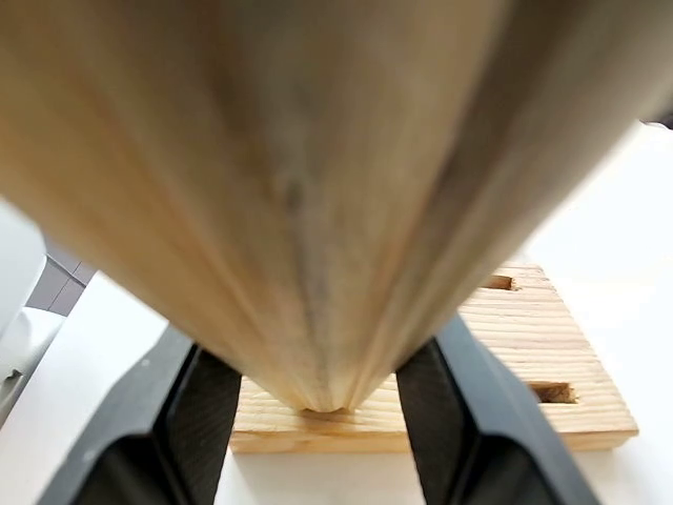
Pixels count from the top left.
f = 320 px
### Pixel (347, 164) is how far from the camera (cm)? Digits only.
3.5

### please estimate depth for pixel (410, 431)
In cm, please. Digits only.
7.4

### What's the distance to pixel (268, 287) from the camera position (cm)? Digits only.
4.9

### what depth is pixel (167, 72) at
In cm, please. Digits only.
2.9

